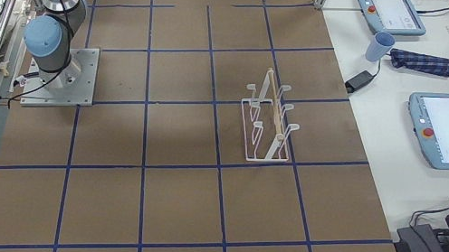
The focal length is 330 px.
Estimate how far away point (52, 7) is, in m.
1.058
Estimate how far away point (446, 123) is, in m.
1.190
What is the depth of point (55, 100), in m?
1.177
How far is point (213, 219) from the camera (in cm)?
98.1
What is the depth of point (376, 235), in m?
0.952
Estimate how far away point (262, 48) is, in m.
1.304
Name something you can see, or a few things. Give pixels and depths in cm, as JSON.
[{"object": "blue plaid cloth", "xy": [400, 58], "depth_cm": 133.2}, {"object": "black power adapter", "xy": [351, 84], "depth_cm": 128.1}, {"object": "white wire cup rack", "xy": [266, 132], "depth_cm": 111.6}, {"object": "blue cup on desk", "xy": [380, 42], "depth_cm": 129.5}]
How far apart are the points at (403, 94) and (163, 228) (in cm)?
104.3
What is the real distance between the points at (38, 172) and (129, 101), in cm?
37.9
